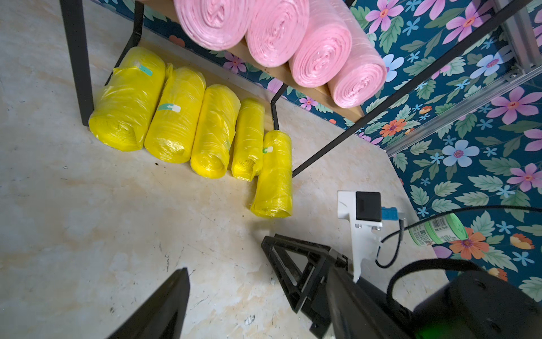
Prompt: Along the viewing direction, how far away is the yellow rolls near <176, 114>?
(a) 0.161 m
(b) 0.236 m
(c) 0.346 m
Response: (b) 0.236 m

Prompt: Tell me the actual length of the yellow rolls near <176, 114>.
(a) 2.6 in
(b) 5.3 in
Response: (b) 5.3 in

